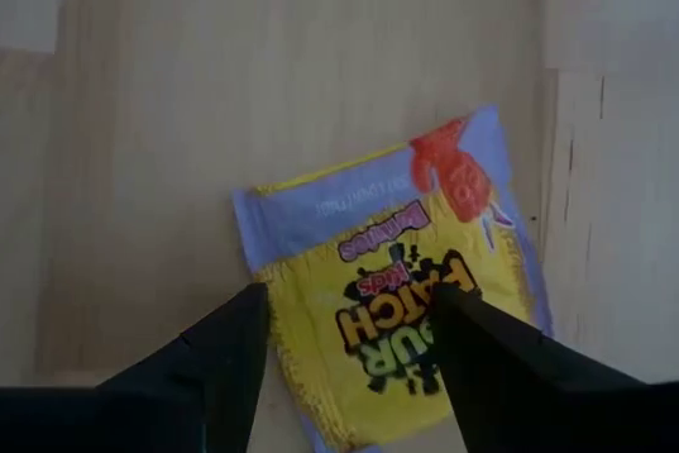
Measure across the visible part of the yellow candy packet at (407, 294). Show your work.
Real size ≈ 7.1 cm
Edges: (362, 161), (448, 414)
Size in the image = sqrt((448 - 362)^2 + (414 - 161)^2) = 267 px
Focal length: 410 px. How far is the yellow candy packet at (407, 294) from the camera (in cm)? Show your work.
Distance from the camera = focal length * real size / size in the image = 410 * 7.1 / 267 = 10.9 cm
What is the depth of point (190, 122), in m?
0.106
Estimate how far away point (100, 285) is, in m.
0.102
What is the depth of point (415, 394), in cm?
10.8
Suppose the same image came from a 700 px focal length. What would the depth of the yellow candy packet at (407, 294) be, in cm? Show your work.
Distance from the camera = focal length * real size / size in the image = 700 * 7.1 / 267 = 18.6 cm
